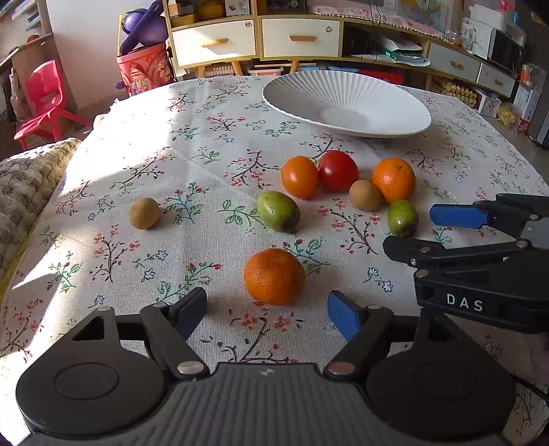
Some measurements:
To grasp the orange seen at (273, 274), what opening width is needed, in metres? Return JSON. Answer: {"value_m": 0.036}
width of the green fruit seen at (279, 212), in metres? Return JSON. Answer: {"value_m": 0.034}
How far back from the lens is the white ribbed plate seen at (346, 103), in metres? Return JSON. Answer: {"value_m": 0.321}
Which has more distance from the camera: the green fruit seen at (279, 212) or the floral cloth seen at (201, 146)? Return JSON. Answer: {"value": "floral cloth"}
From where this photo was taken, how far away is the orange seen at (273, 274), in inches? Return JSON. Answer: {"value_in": 5.6}
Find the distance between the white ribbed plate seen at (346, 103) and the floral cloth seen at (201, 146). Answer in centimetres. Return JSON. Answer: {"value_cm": 21.4}
